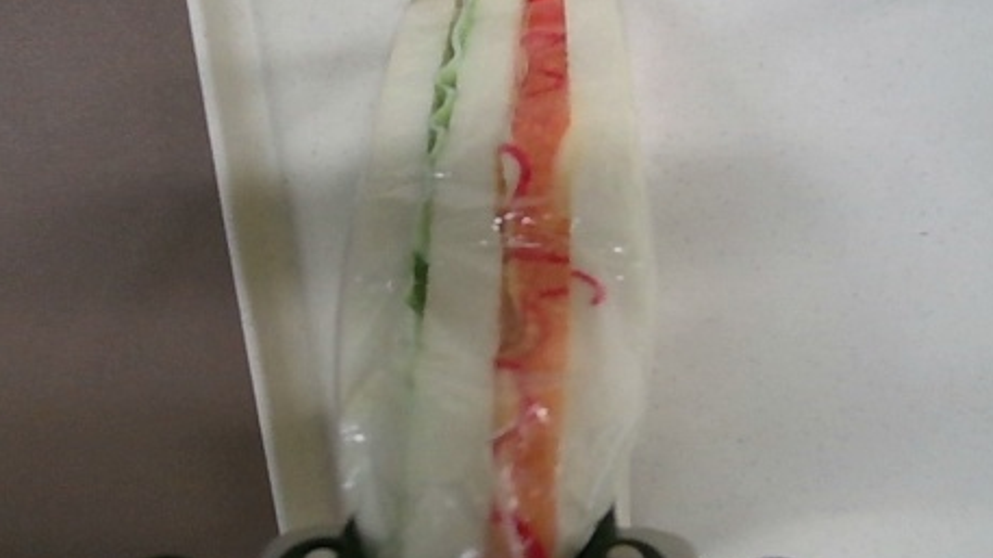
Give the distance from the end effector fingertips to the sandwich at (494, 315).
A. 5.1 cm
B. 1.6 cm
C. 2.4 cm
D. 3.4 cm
A
